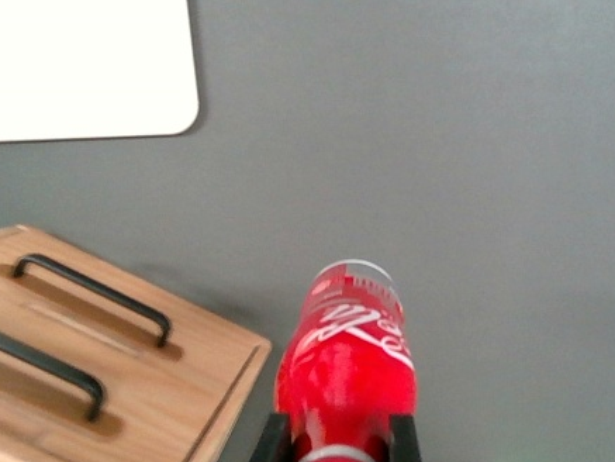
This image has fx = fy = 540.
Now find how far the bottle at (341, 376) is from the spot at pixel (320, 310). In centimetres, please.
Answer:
~4.5 cm
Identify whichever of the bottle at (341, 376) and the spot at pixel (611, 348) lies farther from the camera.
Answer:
the spot at pixel (611, 348)
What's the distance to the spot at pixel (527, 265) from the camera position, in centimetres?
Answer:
~62.0 cm
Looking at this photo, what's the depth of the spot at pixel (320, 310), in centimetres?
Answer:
~20.3 cm
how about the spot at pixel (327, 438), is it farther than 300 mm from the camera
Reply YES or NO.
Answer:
NO
